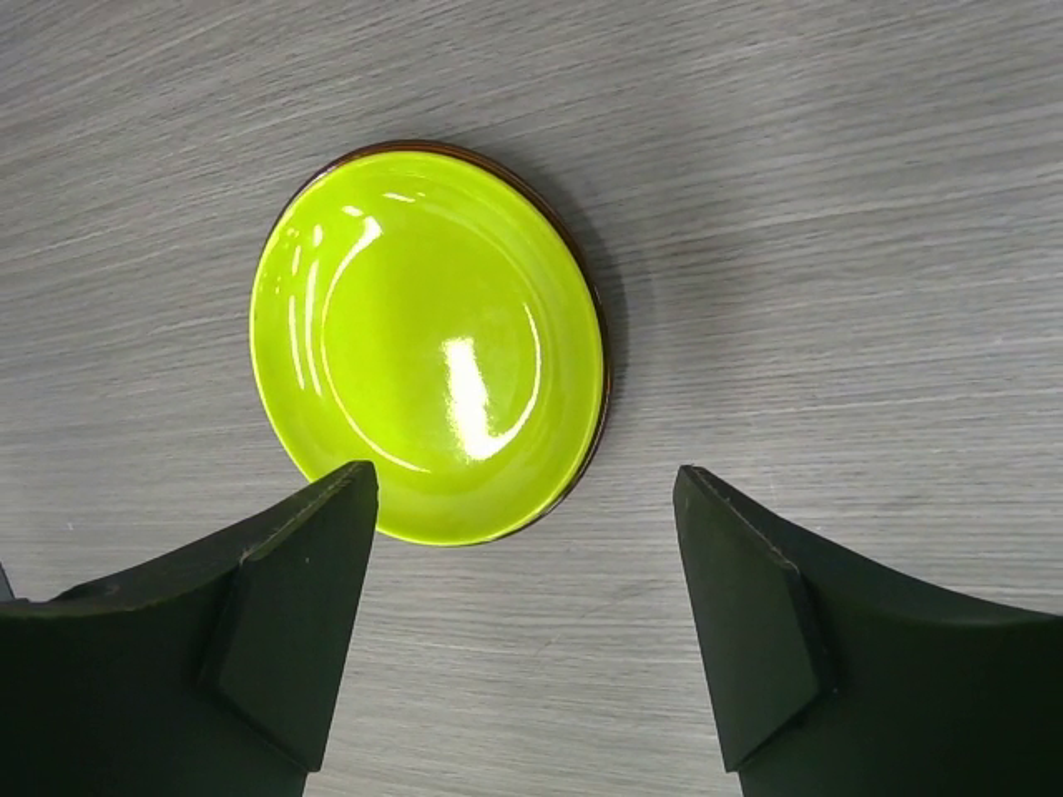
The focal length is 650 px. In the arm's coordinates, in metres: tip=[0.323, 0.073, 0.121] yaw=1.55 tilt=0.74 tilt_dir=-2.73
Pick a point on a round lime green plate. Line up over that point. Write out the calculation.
Round lime green plate: at (429, 341)
Going straight down, the gripper lands at: (620, 395)
Error right in the picture ≈ -0.077 m
Error up in the picture ≈ 0.016 m
Picture right, in the arm's axes = (cos(yaw), sin(yaw)) = (cos(1.55), sin(1.55)) = (0.021, 1.000)
Picture up, in the arm's axes = (-sin(yaw), cos(yaw)) = (-1.000, 0.021)
Move = error right × picture right + error up × picture up = -0.077 × (0.021, 1.000) + 0.016 × (-1.000, 0.021) = (-0.018, -0.077) m
New position = tip + move = (0.323, 0.073) + (-0.018, -0.077) = (0.305, -0.004) m
Distance to move = √((-0.018)² + (-0.077)²) = 0.079 m
Lined up already (within 0.02 m)? 0.079 ≥ 0.02, so no
